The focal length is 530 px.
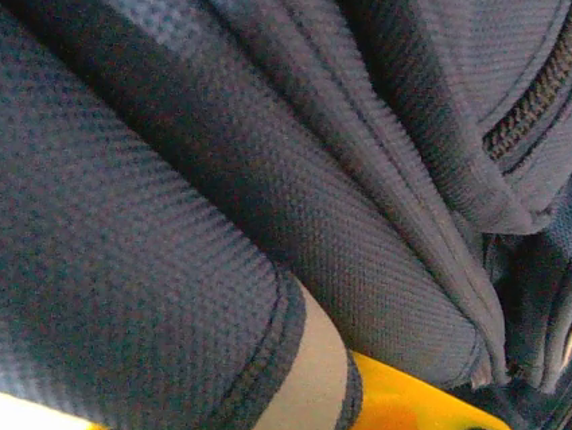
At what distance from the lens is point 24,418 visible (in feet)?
0.431

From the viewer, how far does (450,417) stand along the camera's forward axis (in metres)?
0.066

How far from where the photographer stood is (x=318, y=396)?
59mm

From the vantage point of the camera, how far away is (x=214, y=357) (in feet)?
0.175

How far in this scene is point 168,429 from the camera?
0.054 m

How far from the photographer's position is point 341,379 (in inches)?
2.46

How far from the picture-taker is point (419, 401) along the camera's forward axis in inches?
2.79
